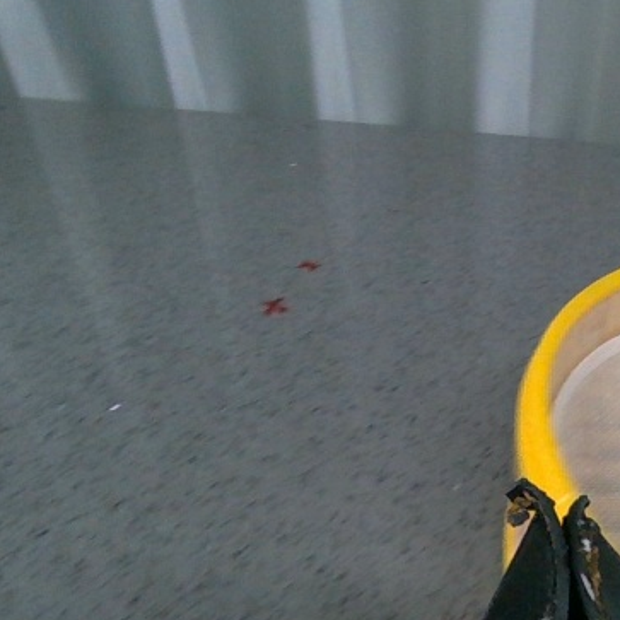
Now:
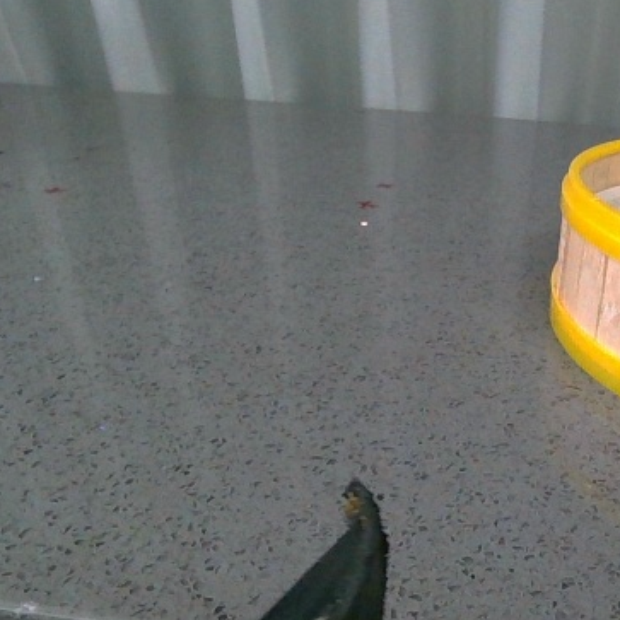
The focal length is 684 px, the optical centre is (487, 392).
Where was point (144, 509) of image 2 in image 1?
out of view
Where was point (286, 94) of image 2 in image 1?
[223, 101]
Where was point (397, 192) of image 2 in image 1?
[323, 276]
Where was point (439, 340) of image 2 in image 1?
out of view
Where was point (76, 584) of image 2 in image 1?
out of view
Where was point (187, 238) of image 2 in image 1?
out of view
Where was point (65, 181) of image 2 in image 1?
out of view
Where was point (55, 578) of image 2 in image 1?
out of view
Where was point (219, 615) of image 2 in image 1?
out of view
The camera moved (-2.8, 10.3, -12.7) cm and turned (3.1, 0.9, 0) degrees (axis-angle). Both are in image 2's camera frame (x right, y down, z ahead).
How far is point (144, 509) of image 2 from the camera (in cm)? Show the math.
In image 1: out of view, so can't triangulate
Estimated depth ≈ 20.1 cm
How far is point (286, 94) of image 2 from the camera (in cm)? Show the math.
In image 1: (223, 101)
Lens distortion: small
Without the rotation = (223, 101) rotated by (-3.1, -0.9, 0) degrees = (216, 142)
Shift in x = 216 − 286 = -70 px
Pixels from centre = 216 − 487 = -271 px
Depth = (focal length × move right − pixels from centre × move ahead) ÷ shift = (684 × (-2.8) − (-271) × (-12.7)) ÷ (-70) = (-1915.2 − 3441.7) ÷ (-70) = -5356.9 ÷ (-70) = 76.5 cm
